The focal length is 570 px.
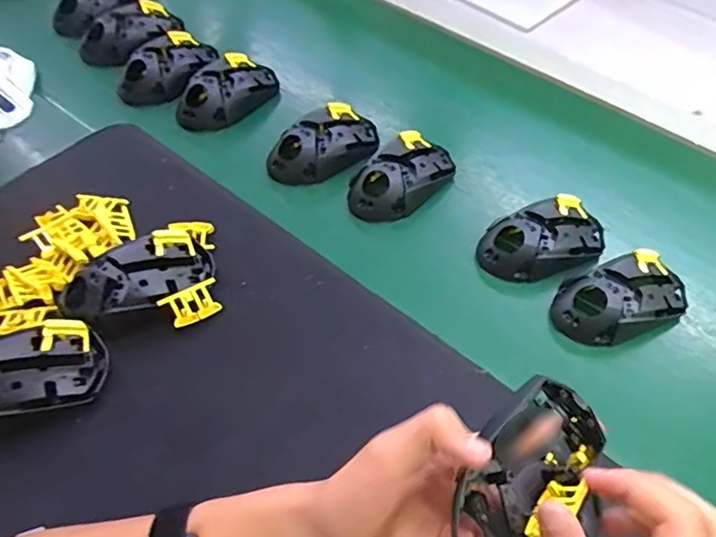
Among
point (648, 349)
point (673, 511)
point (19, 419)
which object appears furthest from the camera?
point (648, 349)

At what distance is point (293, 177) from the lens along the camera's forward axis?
0.567 m

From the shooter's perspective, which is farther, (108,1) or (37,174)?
(108,1)

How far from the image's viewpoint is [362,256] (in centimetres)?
53.8

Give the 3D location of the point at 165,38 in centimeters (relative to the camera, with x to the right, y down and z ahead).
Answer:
(-21.1, -25.4, 67.5)

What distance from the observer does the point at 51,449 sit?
0.432m

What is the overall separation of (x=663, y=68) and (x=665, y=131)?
0.472 ft

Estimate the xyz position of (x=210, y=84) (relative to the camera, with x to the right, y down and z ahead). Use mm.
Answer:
(-151, -190, 623)

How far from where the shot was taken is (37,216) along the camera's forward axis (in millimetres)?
514

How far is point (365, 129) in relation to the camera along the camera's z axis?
0.600 m

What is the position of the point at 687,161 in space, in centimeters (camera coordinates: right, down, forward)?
(36.1, -11.7, 59.5)

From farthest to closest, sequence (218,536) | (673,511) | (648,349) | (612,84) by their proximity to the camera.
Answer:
(612,84) → (648,349) → (218,536) → (673,511)

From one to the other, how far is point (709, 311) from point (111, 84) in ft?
2.140

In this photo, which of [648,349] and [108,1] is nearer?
[648,349]

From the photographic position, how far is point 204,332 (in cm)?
46.0

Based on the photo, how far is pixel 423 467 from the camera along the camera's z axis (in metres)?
0.284

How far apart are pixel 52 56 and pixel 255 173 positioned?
30.2 cm

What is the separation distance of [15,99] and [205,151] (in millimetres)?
198

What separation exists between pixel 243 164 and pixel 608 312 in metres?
0.378

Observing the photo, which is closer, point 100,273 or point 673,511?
point 673,511

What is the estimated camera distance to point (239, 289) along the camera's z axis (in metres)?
0.473

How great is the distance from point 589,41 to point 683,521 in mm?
630

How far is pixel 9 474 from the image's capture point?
424mm
